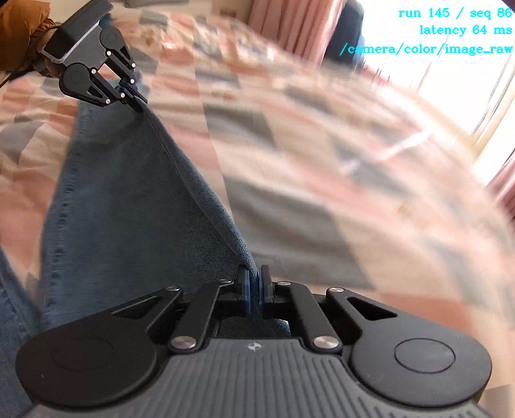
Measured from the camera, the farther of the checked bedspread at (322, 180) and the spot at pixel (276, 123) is the spot at pixel (276, 123).
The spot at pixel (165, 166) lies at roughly 263 millimetres from the camera.
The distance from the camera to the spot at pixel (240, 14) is 1418 millimetres.
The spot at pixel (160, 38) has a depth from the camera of 624 millimetres.
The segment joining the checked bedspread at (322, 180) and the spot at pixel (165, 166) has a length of 239 millimetres.
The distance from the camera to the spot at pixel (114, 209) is 225 millimetres.
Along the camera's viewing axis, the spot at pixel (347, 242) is 282 millimetres out.
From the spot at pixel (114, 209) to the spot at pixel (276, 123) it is 362 millimetres.
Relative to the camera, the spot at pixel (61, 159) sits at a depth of 270 millimetres.
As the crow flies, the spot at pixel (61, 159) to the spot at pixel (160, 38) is 652 millimetres.
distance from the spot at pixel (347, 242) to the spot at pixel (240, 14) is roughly 2043 millimetres
